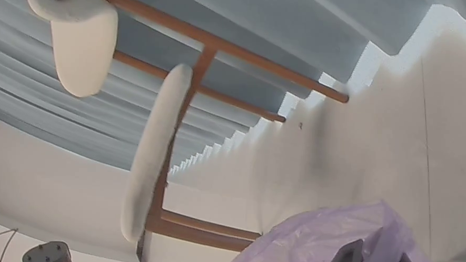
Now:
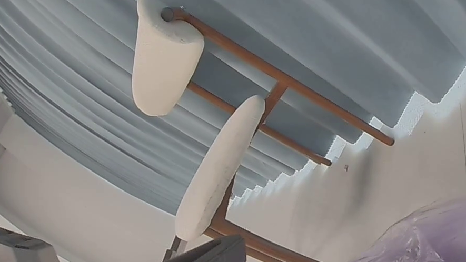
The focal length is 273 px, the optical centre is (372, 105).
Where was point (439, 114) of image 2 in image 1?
[398, 69]
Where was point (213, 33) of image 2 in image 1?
[124, 0]
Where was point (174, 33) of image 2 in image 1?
[67, 13]
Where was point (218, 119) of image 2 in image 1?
[154, 86]
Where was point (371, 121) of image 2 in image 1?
[320, 78]
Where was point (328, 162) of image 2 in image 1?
[282, 119]
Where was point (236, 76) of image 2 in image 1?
[165, 39]
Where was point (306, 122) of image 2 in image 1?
[250, 80]
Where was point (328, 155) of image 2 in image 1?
[281, 112]
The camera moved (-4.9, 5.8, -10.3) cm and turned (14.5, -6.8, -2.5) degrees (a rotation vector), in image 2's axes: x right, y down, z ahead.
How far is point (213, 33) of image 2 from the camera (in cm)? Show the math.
Same point in image 1: (124, 0)
Lens distortion: too large to triangulate
Depth by eye ≈ 59.1 cm
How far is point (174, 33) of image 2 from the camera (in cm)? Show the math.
Same point in image 1: (67, 13)
Lens distortion: too large to triangulate
Depth by eye ≈ 46.0 cm
